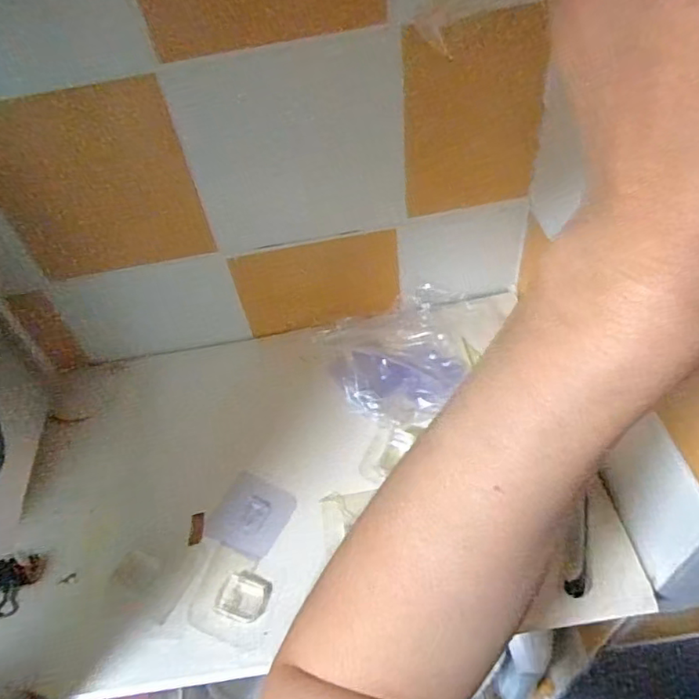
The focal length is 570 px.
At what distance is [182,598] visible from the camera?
383mm

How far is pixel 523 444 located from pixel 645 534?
9.89 inches

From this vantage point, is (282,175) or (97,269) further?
(97,269)

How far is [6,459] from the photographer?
44.4 cm

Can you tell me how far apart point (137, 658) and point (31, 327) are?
29.7 centimetres

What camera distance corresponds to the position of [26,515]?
438 millimetres

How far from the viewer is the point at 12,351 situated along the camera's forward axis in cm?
47.4

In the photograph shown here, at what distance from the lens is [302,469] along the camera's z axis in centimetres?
44.7

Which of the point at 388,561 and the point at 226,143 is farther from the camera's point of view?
the point at 226,143

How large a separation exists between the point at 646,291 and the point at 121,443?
0.439 metres

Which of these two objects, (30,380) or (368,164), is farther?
(30,380)

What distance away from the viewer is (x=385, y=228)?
18.82 inches

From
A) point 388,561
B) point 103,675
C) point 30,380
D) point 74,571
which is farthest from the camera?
point 30,380

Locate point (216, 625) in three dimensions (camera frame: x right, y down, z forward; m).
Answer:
(-0.088, 0.183, 0.369)

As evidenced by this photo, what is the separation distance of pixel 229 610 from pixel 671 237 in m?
0.350

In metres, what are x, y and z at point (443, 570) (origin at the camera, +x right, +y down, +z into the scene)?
(0.033, 0.079, 0.202)

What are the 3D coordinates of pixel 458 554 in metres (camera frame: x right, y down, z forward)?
(0.038, 0.072, 0.198)

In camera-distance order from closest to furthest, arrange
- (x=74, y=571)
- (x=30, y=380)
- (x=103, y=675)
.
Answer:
1. (x=103, y=675)
2. (x=74, y=571)
3. (x=30, y=380)

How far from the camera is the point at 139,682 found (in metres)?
0.350

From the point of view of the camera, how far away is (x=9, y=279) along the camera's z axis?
18.79 inches

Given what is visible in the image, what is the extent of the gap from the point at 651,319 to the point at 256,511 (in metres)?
0.342

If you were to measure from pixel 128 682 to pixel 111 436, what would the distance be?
0.200 meters

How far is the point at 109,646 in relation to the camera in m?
0.368
